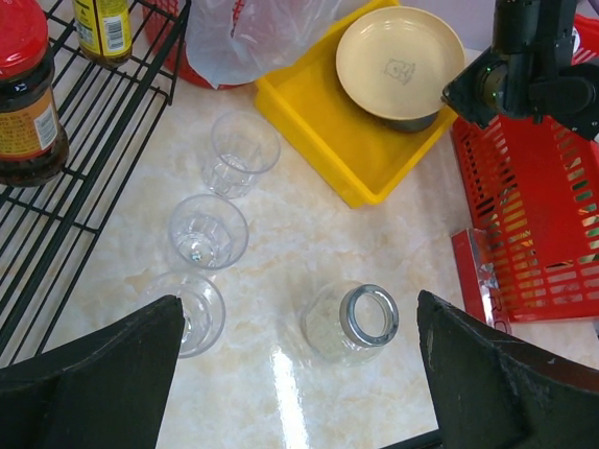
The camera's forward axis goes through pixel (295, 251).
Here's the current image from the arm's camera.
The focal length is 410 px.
Query: Tell me the coordinates of the red lid in the camera's frame of reference, where the axes are x right, y down, z forward, in centimetres.
Result: (-15.1, -11.1, 20.7)
Query: Camera-frame coordinates of the jar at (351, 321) (x right, y down, z forward), in centimetres?
Result: (5.9, 7.4, 43.5)
